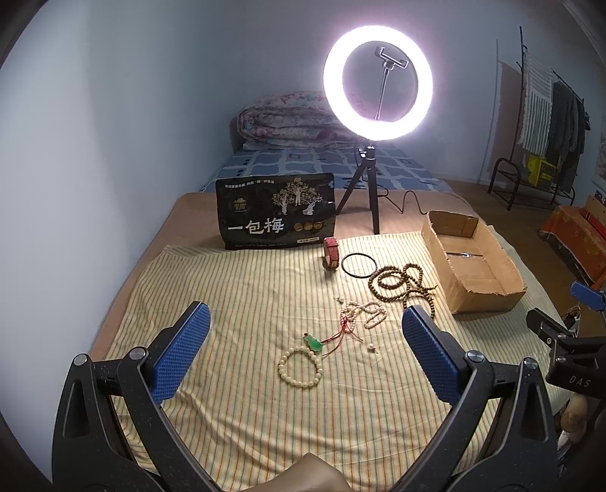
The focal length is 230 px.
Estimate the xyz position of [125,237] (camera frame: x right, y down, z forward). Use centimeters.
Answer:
(-38.8, -0.3, 39.9)

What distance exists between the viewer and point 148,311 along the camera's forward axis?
326 mm

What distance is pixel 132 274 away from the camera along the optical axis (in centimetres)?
39.4

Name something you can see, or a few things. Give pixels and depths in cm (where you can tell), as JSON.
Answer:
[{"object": "red band", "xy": [330, 253]}, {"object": "cream bead bracelet", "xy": [300, 368]}, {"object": "tripod", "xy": [373, 163], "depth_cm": 48.8}, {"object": "black snack bag", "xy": [277, 212], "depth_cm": 45.5}, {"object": "long brown bead strand", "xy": [402, 282]}, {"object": "striped cloth", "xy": [246, 303], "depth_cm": 36.3}]

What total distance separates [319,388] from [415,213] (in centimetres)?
53.8

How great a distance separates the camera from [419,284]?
0.377 metres

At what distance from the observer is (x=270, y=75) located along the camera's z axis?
1.272 m

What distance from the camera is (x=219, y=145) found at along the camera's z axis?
3.226 ft

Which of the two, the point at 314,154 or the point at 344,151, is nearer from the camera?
the point at 314,154

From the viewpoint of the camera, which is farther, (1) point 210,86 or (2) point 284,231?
(1) point 210,86

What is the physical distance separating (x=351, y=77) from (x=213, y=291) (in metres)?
0.471

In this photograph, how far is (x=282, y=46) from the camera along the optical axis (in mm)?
1163

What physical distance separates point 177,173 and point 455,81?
208.4 centimetres

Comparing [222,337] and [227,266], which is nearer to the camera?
[222,337]

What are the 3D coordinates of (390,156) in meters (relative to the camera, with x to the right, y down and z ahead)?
(0.473, -0.453, 1.162)

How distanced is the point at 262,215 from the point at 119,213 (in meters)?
0.316

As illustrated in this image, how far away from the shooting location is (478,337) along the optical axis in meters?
0.280

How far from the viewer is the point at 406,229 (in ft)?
1.788
